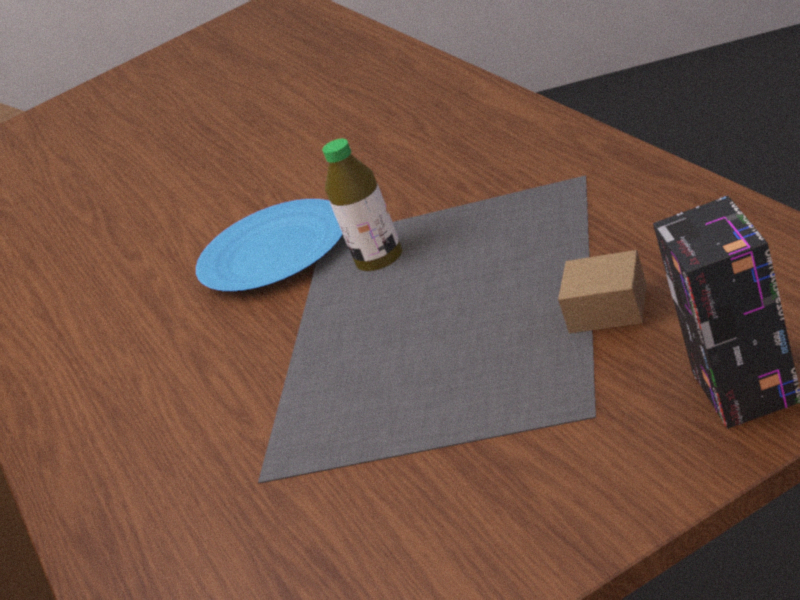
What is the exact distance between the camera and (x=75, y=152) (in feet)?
7.30

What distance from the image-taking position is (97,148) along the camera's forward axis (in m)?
2.21

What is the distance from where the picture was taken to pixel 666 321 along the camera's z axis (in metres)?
1.32

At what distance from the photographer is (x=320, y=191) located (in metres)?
1.81

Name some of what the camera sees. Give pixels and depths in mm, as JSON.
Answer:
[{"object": "box", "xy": [729, 310], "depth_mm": 1109}]

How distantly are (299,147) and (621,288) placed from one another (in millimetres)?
758

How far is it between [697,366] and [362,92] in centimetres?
97.0

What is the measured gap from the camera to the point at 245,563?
1.23m

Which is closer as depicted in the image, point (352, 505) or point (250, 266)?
point (352, 505)

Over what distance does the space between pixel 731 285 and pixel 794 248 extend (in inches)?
11.42

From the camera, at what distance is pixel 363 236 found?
5.125ft

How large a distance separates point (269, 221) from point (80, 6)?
2.52m

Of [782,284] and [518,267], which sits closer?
[782,284]

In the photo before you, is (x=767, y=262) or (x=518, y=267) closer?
(x=767, y=262)

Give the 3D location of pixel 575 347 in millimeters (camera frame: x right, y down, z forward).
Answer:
(171, 46, 1335)

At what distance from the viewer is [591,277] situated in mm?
1348

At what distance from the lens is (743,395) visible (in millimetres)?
1154

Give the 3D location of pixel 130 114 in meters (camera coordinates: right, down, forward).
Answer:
(-0.451, -0.311, 2.290)
